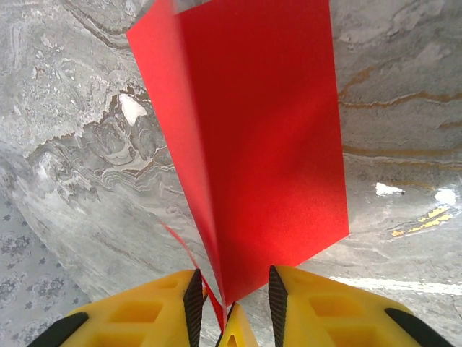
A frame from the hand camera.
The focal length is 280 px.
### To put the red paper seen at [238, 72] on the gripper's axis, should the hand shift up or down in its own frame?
Up.

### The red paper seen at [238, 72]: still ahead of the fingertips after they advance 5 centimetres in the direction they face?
No.

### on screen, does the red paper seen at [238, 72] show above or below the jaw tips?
Above.

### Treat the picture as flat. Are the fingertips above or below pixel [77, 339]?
Above.

